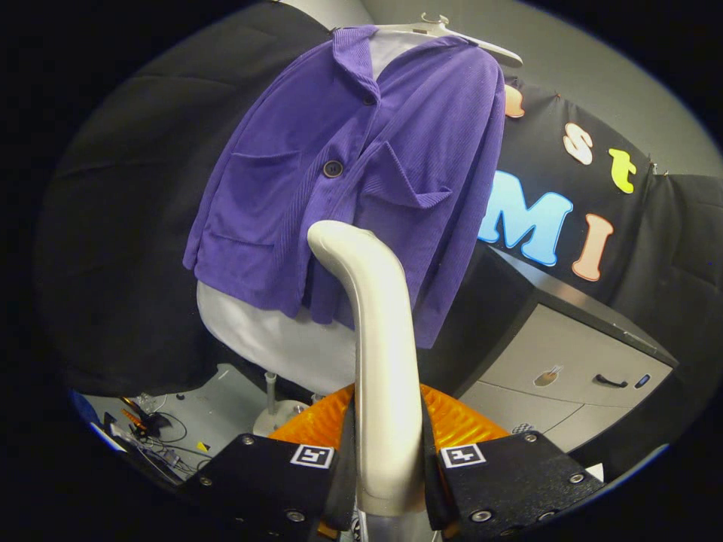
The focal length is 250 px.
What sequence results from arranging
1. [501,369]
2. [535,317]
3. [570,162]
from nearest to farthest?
[535,317] → [501,369] → [570,162]

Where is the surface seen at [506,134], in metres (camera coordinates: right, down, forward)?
(0.514, -0.597, 0.662)

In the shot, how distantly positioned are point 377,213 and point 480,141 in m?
0.178

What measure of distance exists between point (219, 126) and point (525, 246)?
3.920ft

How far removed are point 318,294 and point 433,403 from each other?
7.49 inches

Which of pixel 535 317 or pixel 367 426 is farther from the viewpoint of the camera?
pixel 535 317

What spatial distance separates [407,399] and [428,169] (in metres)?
0.260

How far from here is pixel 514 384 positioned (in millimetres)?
258

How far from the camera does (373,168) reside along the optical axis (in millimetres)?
242

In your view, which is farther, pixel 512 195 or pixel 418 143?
pixel 512 195

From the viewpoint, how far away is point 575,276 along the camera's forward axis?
2.294 ft

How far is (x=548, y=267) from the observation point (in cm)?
72.1

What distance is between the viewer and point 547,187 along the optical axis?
66.6 cm

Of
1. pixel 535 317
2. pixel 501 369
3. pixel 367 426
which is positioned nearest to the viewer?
pixel 367 426

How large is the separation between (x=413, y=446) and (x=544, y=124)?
1.173m

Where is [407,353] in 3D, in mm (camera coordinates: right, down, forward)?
(22, 46, 113)

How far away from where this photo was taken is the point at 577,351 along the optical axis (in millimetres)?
214

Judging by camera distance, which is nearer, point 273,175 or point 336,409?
point 336,409

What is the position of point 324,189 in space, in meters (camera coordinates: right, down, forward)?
(-0.041, -0.100, 0.251)

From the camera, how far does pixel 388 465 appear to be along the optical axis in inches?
2.74

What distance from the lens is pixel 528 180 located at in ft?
2.228

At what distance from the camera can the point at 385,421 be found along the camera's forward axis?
3.43 inches

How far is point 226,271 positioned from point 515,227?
841 mm
